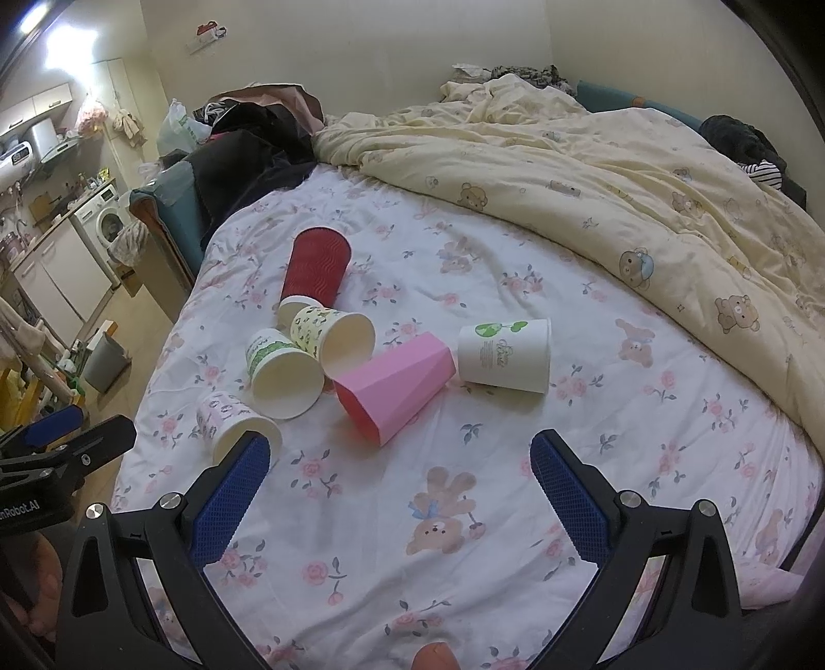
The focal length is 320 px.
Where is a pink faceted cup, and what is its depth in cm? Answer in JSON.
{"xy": [397, 384], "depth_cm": 25.3}
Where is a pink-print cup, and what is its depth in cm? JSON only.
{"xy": [235, 422], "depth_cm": 22.9}
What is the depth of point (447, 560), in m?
0.190
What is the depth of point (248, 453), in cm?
9.4
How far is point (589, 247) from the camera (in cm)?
35.3
